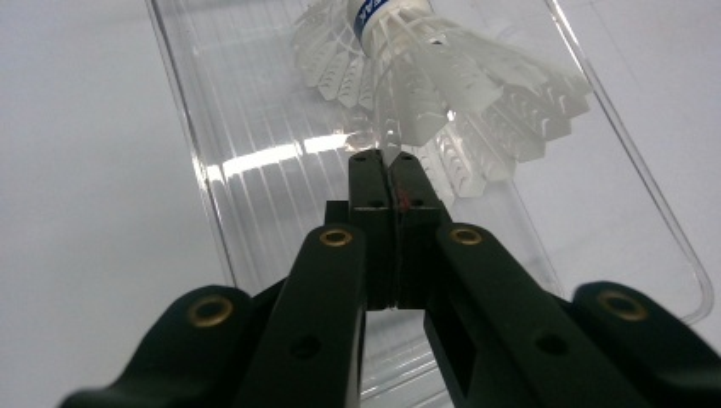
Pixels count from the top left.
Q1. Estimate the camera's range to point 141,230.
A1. 0.174 m.

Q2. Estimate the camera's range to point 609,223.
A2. 0.221 m.

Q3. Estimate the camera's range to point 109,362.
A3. 0.159 m.

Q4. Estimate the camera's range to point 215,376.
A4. 0.050 m.

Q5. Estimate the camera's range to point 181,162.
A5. 0.186 m.

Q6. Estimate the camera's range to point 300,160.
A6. 0.197 m.

